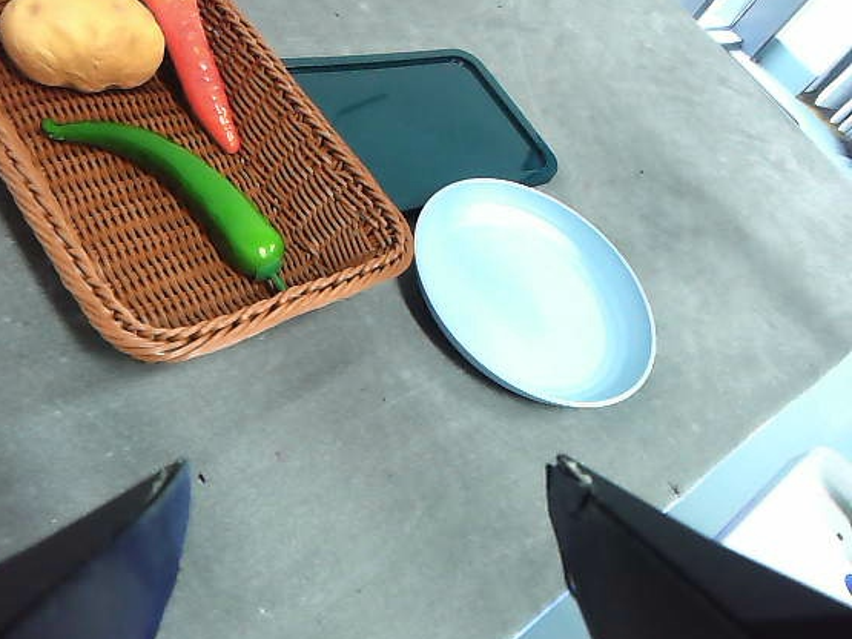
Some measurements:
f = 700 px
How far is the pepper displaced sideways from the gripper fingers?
left: 109 millimeters

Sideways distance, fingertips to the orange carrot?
left: 117 millimeters

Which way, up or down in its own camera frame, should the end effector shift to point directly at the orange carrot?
up

